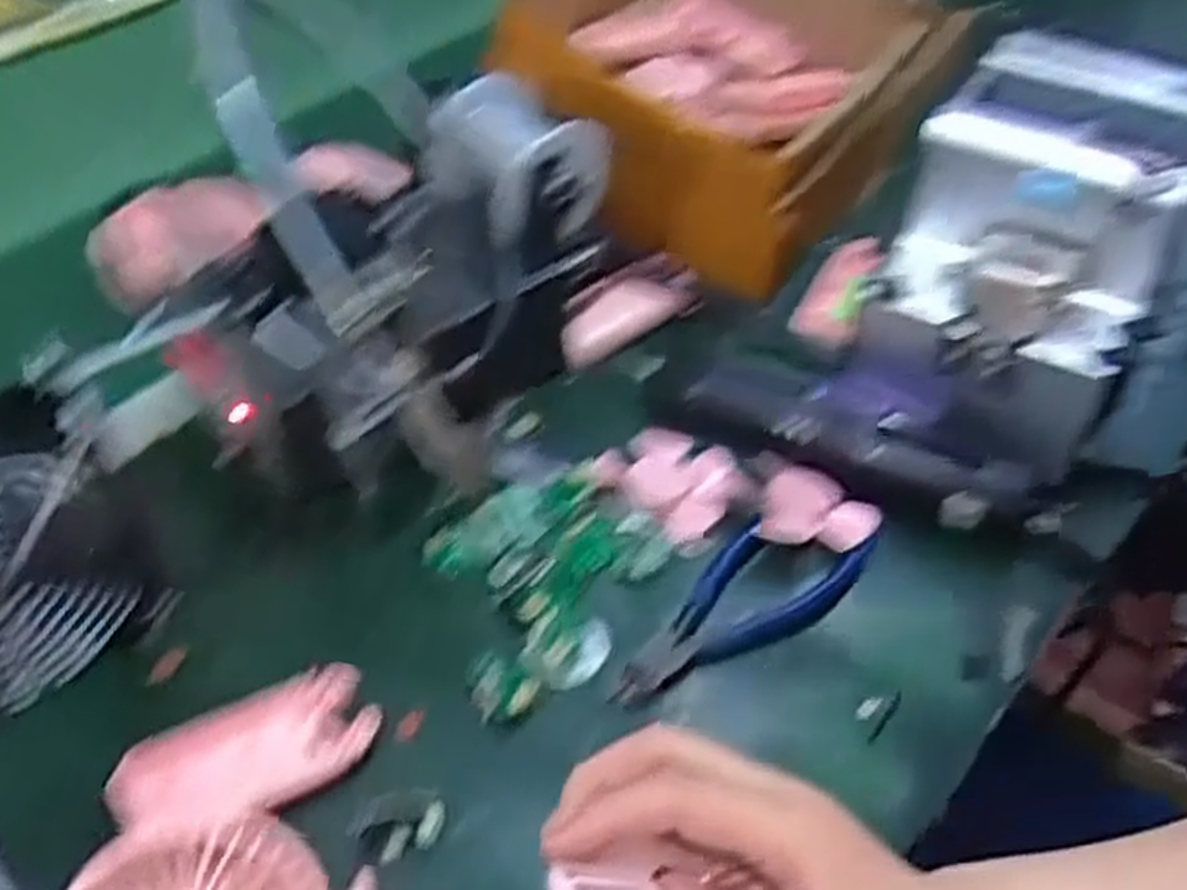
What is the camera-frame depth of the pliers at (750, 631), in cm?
51.5
